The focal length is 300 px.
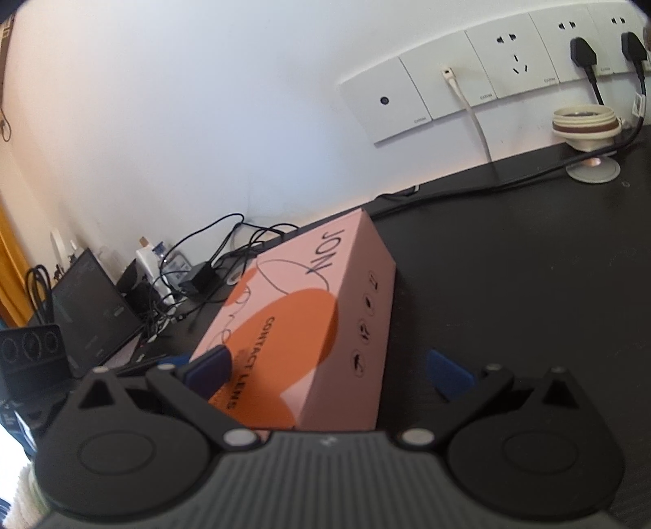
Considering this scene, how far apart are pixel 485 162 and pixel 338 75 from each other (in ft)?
0.691

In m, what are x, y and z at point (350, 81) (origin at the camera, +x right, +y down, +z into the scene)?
(0.027, -0.240, 0.311)

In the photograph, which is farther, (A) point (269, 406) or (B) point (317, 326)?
(B) point (317, 326)

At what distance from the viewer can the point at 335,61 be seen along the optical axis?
11.80 inches

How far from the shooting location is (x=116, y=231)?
78.3cm

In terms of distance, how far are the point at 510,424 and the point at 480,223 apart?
0.693ft

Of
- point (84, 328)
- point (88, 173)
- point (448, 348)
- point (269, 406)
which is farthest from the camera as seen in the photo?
point (88, 173)

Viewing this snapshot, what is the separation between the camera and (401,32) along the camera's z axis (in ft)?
0.812

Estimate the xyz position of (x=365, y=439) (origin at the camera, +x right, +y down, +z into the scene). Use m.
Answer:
(0.008, 0.033, 0.055)

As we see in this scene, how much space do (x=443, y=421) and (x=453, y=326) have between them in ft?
0.385

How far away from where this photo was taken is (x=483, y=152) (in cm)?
30.7

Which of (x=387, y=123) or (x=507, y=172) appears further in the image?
(x=387, y=123)

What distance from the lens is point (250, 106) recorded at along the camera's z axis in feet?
1.246

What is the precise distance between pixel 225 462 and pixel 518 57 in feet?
1.276

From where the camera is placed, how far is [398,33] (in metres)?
0.249

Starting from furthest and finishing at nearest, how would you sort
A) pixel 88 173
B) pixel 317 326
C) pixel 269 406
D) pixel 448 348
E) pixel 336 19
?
1. pixel 88 173
2. pixel 336 19
3. pixel 448 348
4. pixel 317 326
5. pixel 269 406

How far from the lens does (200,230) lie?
0.601m

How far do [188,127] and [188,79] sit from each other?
3.55 inches

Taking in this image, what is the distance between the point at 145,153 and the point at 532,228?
67.6cm

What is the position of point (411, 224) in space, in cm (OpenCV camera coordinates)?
(8.5, -5.5, 29.2)

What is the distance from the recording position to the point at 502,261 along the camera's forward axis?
184 millimetres

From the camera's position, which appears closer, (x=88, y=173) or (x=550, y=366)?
(x=550, y=366)

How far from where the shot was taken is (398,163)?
364mm
